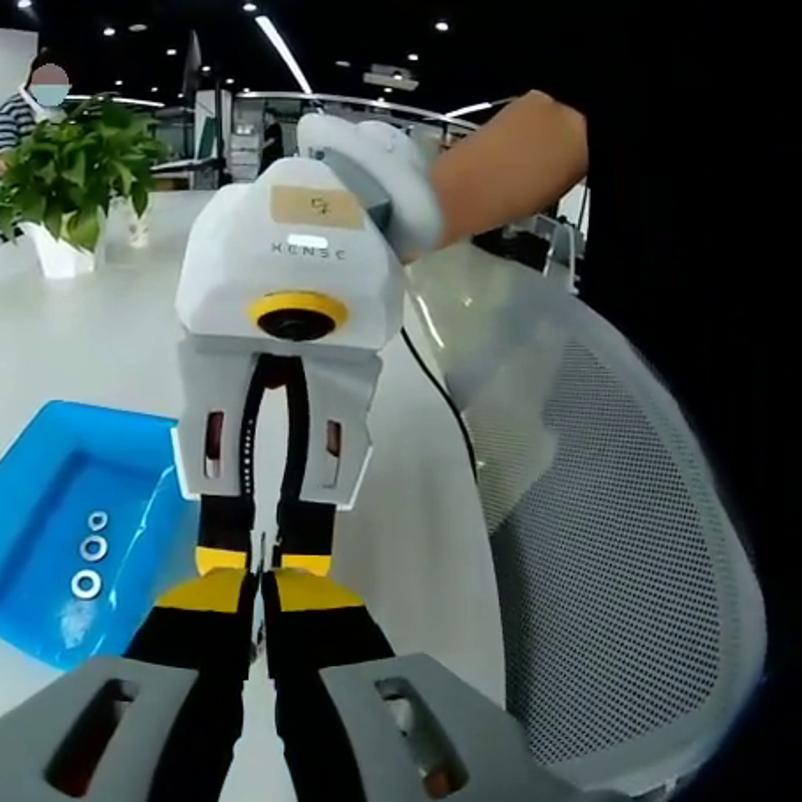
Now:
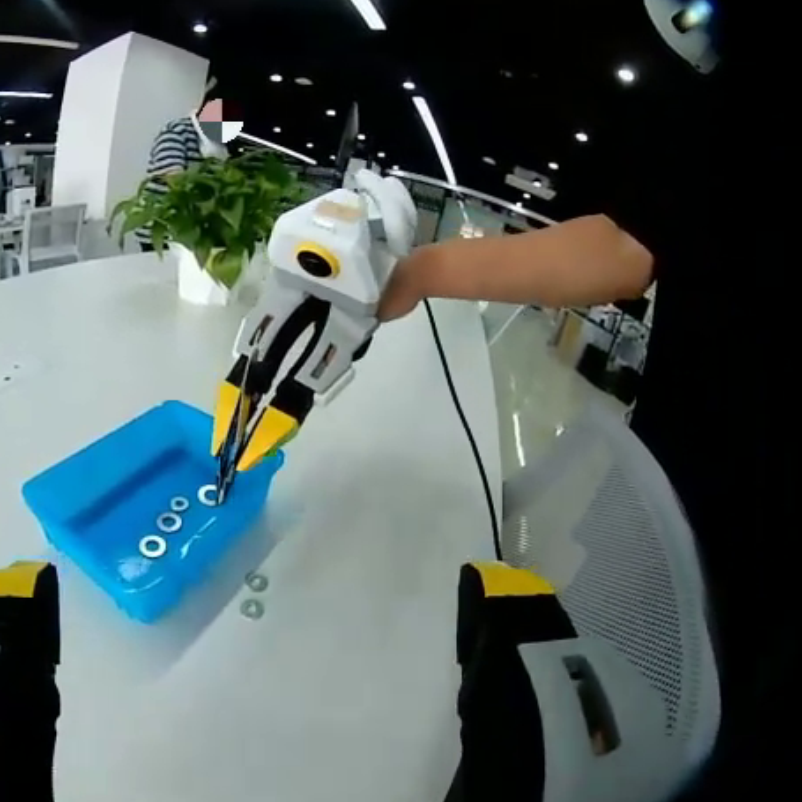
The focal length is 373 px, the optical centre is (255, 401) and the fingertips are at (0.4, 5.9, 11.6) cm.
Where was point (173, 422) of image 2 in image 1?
[61, 424]
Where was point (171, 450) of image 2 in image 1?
[70, 457]
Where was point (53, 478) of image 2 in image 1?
out of view
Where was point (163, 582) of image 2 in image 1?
[110, 635]
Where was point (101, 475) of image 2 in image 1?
[3, 521]
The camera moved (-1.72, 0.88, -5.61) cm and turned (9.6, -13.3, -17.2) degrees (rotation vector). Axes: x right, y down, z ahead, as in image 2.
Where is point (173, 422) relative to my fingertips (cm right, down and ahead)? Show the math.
Match in image 1: (61, 424)
Lens distortion: too large to triangulate
Depth by eye ≈ 33.3 cm
Right of the camera = (x − centre x) × depth ÷ focal length = (173 − 255) × 33.3 ÷ 373 = -7.3 cm
Down from the camera = (y − centre y) × depth ÷ focal length = (422 − 401) × 33.3 ÷ 373 = 1.9 cm
Offset = (right, down, depth) − fingertips = (-7.3, 1.9, 33.3) − (0.4, 5.9, 11.6) = (-7.7, -4.0, 21.7) cm
Between the fingers? no
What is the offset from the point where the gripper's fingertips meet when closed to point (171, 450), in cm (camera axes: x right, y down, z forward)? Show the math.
Match in image 1: (70, 457)
Lens distortion: too large to triangulate
Depth by eye ≈ 34.0 cm
Right of the camera ≈ -7.8 cm
Down from the camera ≈ 4.6 cm
Offset = (right, down, depth) − fingertips = (-7.8, 4.6, 34.0) − (0.4, 5.9, 11.6) = (-8.2, -1.3, 22.4) cm
Between the fingers? no
